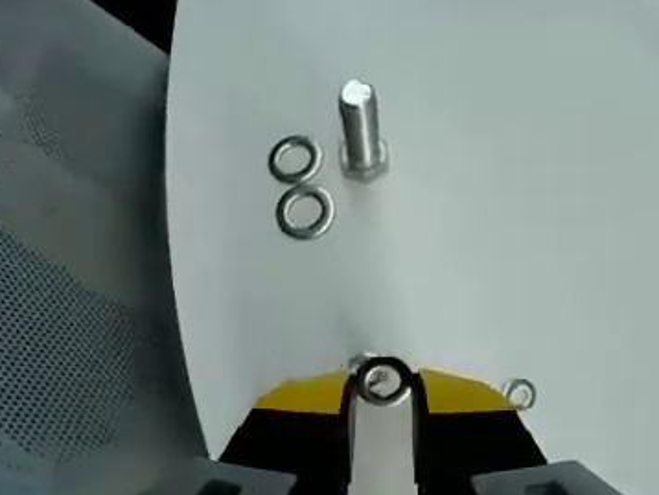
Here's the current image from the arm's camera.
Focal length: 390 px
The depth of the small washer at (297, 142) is 26.0 centimeters.
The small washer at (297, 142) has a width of 3.5 centimeters.
